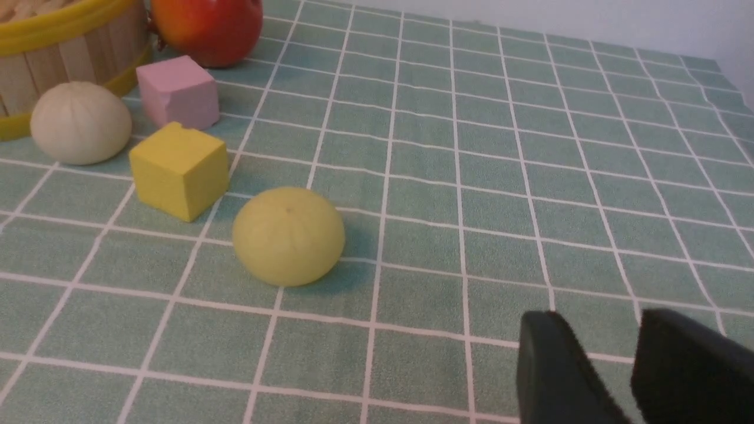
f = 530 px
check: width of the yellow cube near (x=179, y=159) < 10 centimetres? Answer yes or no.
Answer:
yes
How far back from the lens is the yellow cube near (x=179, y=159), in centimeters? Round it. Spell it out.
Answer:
twenty-eight centimetres
